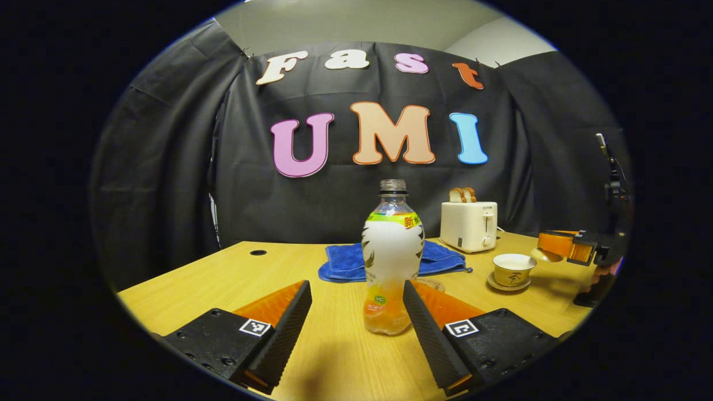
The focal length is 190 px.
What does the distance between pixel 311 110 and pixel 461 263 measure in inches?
36.16

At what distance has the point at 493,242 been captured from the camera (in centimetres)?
46.0

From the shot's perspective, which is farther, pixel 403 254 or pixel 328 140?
pixel 328 140

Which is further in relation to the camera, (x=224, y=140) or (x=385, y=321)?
(x=224, y=140)

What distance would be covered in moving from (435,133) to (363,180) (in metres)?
0.46

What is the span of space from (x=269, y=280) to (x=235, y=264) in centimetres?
15.6

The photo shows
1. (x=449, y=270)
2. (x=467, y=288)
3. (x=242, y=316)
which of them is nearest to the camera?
(x=242, y=316)

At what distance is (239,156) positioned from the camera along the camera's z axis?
2.327ft

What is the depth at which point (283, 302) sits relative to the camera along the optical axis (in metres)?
0.10

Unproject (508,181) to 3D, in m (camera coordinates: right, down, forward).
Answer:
(0.861, -0.129, 0.778)

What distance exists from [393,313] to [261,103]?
1.12 metres

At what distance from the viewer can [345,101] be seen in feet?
2.57

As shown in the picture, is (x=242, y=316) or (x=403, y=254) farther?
(x=403, y=254)

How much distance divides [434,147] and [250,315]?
3.043 ft

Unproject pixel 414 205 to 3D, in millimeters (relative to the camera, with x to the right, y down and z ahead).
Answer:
(264, 25, 802)

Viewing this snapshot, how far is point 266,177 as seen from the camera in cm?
78.0

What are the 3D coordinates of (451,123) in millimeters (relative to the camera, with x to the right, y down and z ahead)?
(496, -467, 801)

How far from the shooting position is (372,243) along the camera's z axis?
16.2cm

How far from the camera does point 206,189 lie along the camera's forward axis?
1.966ft

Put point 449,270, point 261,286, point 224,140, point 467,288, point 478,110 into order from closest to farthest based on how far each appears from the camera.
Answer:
point 467,288 → point 261,286 → point 449,270 → point 224,140 → point 478,110

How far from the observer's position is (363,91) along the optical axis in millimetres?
785

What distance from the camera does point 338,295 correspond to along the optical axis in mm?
284

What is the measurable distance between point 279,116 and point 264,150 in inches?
8.33
